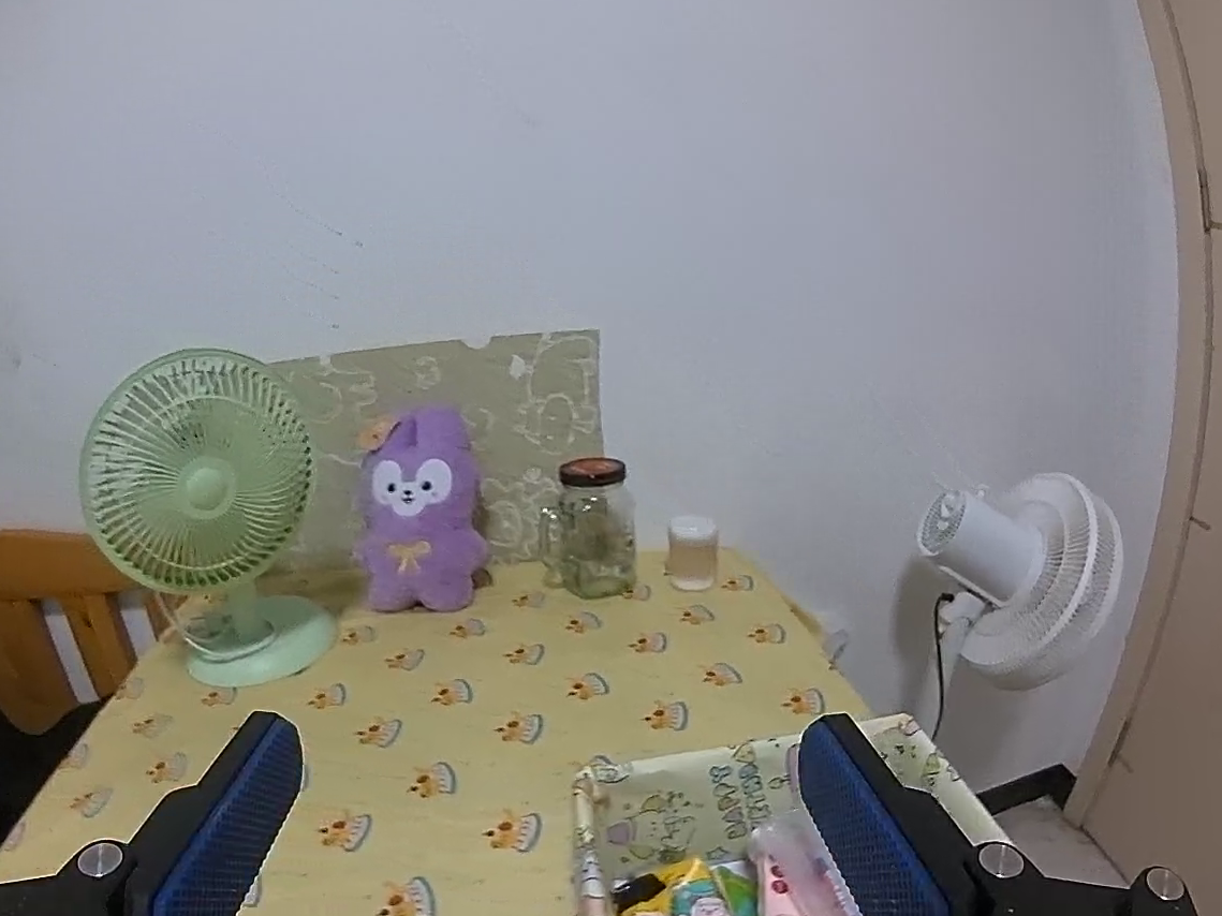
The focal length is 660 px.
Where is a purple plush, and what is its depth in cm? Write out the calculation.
Pixel: (420, 546)
Edge pixels: (421, 409), (421, 603)
Size in the image = 603 - 409 = 194 px
True size ~ 21.6 cm
Depth = focal length * true size / size in the image = 660 * 21.6 / 194 = 73.5 cm
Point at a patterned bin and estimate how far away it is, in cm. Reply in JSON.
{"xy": [646, 813], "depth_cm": 32.4}
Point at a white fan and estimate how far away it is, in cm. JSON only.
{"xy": [1033, 556], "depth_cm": 64.8}
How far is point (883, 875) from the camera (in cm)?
7.7
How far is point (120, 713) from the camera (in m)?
0.530
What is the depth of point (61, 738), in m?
0.804
